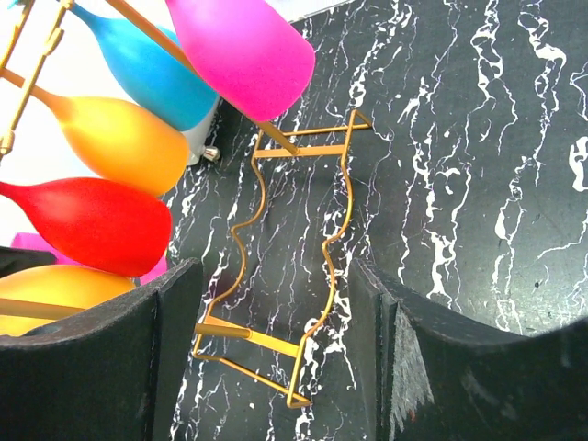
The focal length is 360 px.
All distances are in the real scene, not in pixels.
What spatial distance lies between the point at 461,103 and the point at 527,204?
0.455 feet

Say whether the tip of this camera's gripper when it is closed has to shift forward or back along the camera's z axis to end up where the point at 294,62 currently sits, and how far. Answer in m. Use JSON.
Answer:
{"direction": "forward", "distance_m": 0.129}

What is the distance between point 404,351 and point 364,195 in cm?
36.5

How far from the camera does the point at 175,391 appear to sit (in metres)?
0.111

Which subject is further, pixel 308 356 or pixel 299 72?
pixel 308 356

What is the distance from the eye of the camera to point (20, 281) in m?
0.269

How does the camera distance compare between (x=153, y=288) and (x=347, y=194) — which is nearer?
(x=153, y=288)

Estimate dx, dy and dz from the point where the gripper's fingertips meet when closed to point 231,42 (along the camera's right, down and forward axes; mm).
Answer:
(-37, -144, 103)

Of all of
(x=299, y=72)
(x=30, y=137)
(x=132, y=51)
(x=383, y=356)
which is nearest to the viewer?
(x=383, y=356)

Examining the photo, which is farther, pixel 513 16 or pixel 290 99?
pixel 513 16

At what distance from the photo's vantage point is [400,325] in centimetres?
8.4

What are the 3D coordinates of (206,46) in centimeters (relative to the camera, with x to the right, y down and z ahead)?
(-6.3, -12.6, 25.4)

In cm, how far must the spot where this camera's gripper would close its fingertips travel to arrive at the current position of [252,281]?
35.4

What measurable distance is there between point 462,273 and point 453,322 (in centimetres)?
29.5

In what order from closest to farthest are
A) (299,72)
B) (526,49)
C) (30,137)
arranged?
(299,72) < (526,49) < (30,137)

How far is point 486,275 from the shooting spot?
0.332m

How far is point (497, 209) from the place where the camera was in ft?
1.130

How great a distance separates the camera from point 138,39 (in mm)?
308

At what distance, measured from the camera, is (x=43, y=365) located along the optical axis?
0.166ft

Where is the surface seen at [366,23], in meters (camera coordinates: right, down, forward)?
(0.105, -0.295, 0.528)

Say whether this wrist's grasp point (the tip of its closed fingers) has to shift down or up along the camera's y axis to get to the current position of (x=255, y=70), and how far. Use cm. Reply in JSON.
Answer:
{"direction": "up", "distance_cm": 13.0}

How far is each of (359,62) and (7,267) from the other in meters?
0.490

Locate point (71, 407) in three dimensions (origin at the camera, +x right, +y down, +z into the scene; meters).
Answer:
(-0.038, 0.031, 0.060)

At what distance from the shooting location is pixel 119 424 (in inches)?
2.98

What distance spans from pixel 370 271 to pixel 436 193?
0.294 meters

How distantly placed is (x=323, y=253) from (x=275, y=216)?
130 millimetres

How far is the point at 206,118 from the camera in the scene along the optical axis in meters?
0.592
